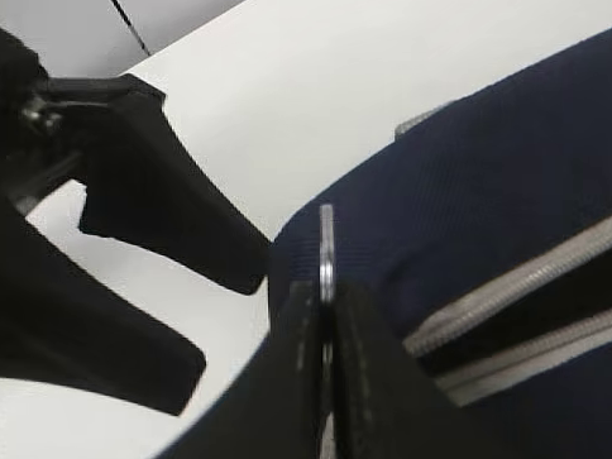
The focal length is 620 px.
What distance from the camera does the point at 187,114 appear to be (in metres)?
0.655

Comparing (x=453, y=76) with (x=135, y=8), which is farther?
(x=135, y=8)

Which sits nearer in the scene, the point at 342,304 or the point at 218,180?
the point at 342,304

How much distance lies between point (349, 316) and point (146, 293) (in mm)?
420

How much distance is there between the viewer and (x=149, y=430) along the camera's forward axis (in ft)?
1.365

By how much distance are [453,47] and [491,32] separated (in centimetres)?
3.7

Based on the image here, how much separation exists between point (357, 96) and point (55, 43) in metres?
0.393

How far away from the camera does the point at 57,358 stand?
178 millimetres

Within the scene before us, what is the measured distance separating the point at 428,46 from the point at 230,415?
55.9cm

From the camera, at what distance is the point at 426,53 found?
0.578 meters

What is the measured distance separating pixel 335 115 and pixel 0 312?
426 mm

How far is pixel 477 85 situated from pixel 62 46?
0.498 metres

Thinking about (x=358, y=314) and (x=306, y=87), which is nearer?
(x=358, y=314)

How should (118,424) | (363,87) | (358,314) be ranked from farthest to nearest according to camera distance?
(363,87)
(118,424)
(358,314)

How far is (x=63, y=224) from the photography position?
59.6cm

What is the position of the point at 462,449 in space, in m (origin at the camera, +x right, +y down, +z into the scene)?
(0.017, 0.024, 0.068)

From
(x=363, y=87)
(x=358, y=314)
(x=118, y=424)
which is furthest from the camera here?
(x=363, y=87)

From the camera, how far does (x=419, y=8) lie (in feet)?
2.069

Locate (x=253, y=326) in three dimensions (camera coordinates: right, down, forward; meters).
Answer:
(-0.036, 0.068, 0.439)

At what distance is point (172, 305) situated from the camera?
0.479 metres

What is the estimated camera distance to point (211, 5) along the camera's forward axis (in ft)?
2.623

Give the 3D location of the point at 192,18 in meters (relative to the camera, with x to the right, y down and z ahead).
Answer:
(-0.147, -0.275, 0.801)

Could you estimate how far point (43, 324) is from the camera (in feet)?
0.575
